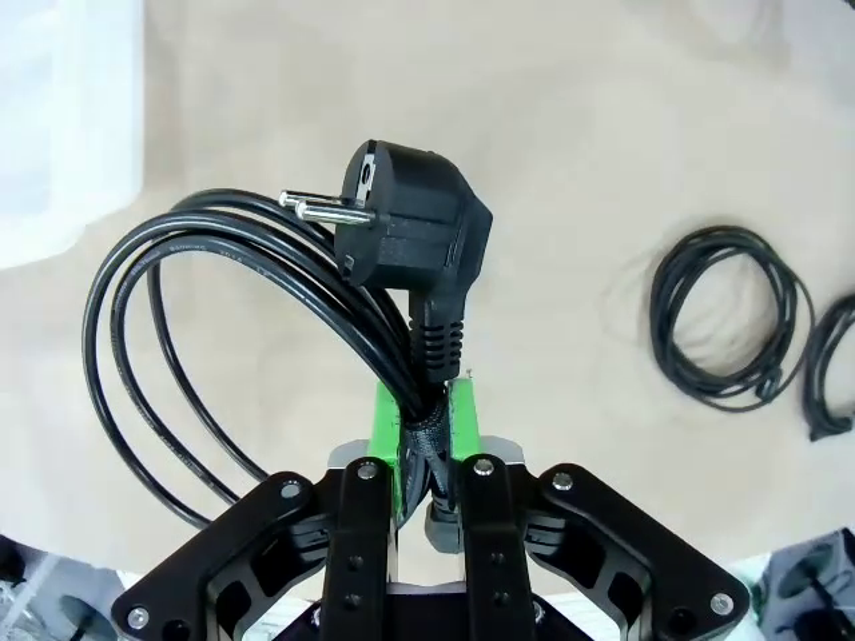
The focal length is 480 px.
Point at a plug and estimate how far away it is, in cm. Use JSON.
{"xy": [410, 223], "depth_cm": 12.2}
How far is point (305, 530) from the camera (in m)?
0.101
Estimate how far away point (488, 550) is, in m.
0.086
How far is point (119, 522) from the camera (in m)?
0.383
